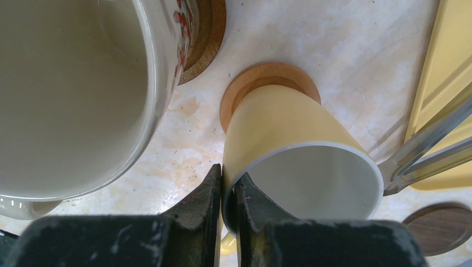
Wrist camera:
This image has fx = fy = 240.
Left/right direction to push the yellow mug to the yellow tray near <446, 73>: right.
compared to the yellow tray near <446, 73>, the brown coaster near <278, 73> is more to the left in this shot.
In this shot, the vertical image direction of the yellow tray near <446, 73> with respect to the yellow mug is up.
